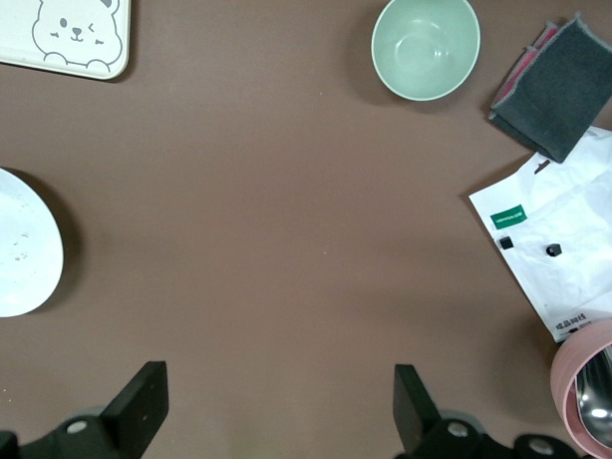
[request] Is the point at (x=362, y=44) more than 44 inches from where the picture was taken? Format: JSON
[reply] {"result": false}
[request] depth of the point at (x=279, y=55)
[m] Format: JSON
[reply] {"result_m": 0.489}
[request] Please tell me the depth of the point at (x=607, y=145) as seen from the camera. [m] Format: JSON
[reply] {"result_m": 0.487}
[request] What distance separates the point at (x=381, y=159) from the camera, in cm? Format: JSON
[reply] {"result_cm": 51.3}
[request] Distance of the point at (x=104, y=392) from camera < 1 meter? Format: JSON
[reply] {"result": true}
